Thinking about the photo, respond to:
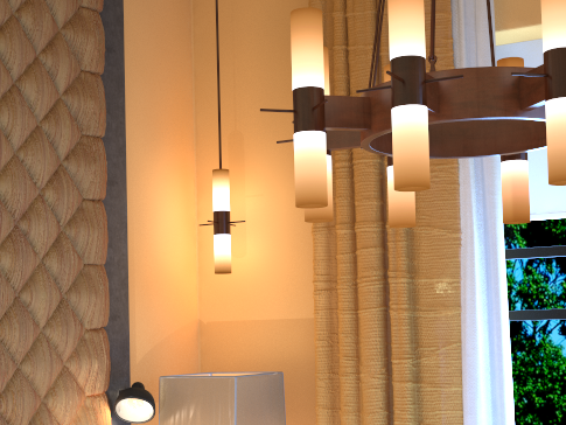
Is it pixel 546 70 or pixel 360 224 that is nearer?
pixel 546 70

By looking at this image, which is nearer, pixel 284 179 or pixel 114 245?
pixel 114 245

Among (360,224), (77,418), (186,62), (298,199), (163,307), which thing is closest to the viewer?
(298,199)

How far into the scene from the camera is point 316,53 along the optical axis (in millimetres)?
2809

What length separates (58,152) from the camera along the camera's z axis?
4517mm

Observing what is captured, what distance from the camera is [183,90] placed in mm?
5605

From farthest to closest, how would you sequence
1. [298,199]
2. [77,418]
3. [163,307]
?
[163,307]
[77,418]
[298,199]

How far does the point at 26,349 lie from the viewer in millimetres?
4193

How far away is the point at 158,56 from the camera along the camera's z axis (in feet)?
17.7

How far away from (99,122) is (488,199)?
1.81 metres

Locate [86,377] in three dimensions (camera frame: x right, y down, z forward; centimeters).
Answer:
(-87, 73, 452)

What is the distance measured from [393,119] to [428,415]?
2.54 m

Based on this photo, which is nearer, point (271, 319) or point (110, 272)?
point (110, 272)

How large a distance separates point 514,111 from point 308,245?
2686 millimetres

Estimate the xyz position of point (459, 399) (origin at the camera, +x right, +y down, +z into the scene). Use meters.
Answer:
(0.80, 0.85, 4.69)

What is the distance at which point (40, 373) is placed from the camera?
13.9 feet

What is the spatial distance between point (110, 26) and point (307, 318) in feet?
5.66

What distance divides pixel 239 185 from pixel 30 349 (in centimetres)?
166

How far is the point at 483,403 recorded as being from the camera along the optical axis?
15.2ft

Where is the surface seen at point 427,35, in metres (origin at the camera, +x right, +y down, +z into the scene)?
(0.68, -0.82, 4.91)

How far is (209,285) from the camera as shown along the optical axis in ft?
18.1

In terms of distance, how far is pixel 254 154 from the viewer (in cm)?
547

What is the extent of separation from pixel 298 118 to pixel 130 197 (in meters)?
2.42
